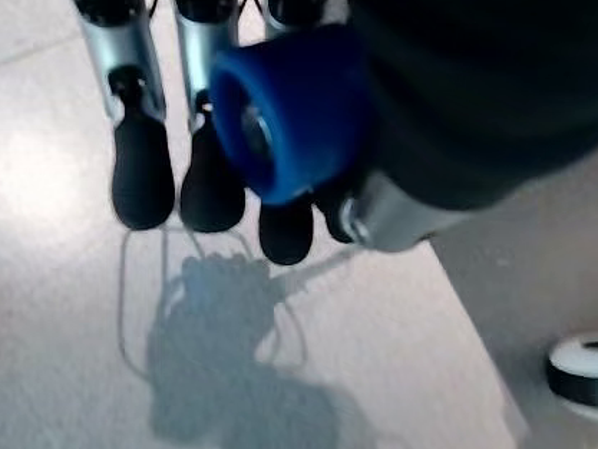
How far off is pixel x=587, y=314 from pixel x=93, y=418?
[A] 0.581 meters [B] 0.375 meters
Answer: [A]
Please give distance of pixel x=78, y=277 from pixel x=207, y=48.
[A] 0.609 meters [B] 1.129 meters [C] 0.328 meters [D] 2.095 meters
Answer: [C]
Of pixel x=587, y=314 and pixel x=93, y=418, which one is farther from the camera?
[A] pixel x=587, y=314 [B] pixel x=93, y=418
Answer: [A]
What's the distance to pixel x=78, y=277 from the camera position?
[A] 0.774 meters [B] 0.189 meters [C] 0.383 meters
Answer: [C]
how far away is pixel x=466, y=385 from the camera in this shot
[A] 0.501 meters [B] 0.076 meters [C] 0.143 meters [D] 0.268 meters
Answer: [A]
